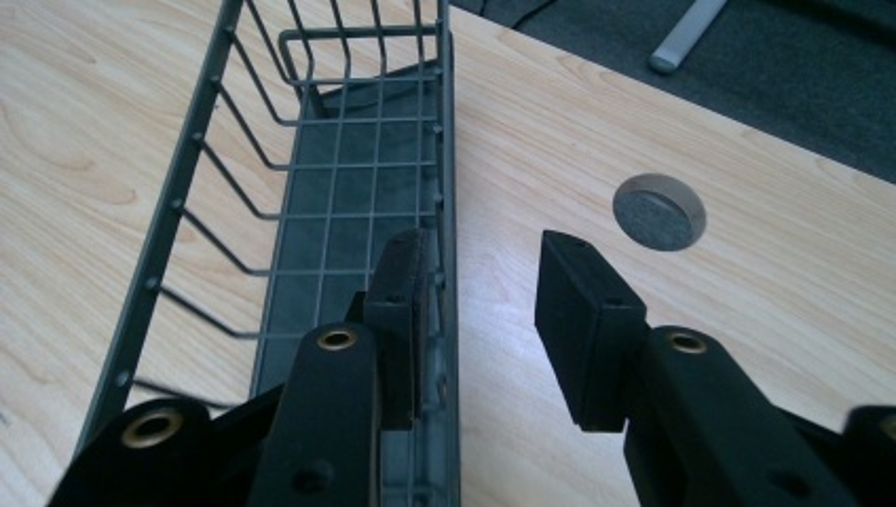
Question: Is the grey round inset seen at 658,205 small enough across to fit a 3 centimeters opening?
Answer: no

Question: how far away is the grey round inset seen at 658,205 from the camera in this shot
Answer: Its depth is about 10.5 inches.

